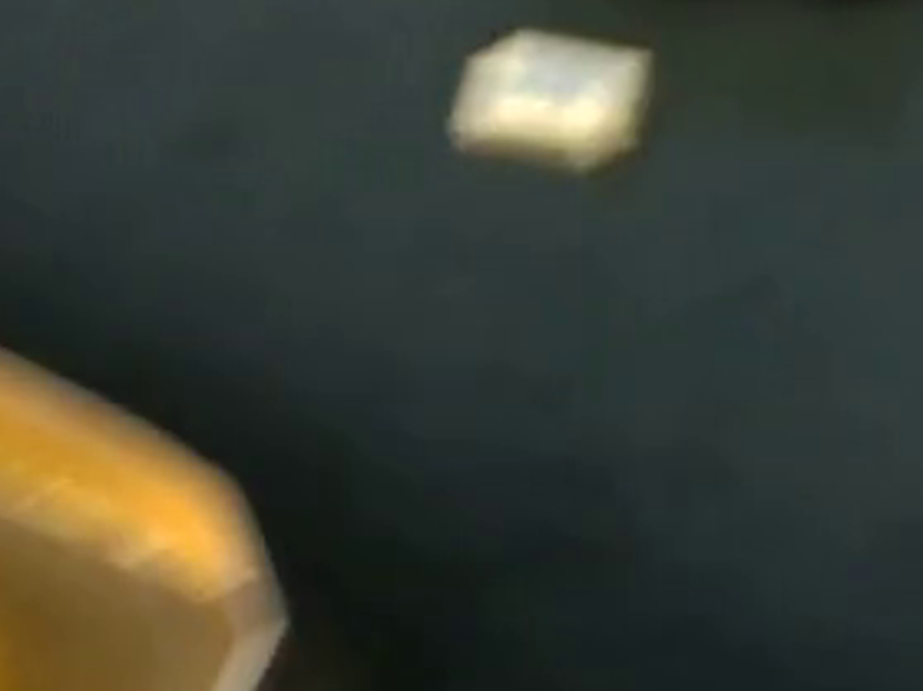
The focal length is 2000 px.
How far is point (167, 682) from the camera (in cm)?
40.3
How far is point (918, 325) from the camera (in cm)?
44.8
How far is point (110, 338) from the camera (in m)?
0.45
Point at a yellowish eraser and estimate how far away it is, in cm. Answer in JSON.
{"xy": [544, 97], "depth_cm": 47.9}
